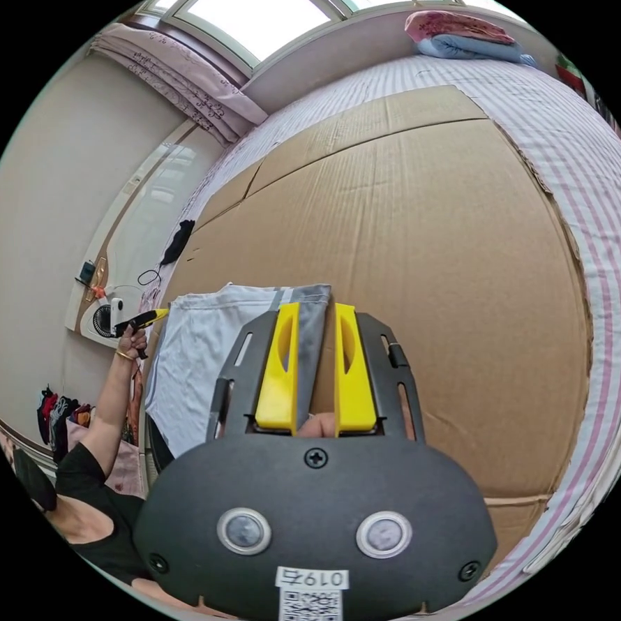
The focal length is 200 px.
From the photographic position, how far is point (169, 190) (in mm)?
1179

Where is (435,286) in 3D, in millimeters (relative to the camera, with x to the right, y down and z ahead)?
(114, -22, 158)

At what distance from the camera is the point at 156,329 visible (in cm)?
69.1

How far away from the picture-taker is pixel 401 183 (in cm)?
21.4

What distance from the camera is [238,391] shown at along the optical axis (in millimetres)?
68

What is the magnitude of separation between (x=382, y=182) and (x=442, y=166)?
3.58 inches

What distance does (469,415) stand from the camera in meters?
0.11

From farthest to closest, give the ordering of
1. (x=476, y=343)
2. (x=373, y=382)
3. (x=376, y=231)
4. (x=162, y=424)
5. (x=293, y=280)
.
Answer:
(x=162, y=424), (x=293, y=280), (x=376, y=231), (x=476, y=343), (x=373, y=382)

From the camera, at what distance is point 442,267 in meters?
0.16

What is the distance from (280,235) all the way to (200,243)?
51.2 cm

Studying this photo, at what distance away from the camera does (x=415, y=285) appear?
170 millimetres

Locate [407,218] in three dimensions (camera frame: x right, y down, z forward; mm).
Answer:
(112, -107, 195)

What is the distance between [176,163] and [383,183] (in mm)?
1912

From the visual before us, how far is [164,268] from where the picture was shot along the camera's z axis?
1.04m

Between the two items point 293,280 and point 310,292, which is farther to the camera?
point 293,280

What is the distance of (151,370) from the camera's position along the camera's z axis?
0.55 metres

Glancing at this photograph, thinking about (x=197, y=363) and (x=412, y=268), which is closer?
(x=412, y=268)

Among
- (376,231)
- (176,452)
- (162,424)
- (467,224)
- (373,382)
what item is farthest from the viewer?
(162,424)

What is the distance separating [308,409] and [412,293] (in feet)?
0.51

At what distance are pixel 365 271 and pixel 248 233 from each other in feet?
1.09

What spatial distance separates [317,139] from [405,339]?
0.56 metres

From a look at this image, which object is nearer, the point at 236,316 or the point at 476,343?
the point at 476,343

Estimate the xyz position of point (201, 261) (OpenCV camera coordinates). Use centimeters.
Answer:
(-36.0, -16.1, 57.6)
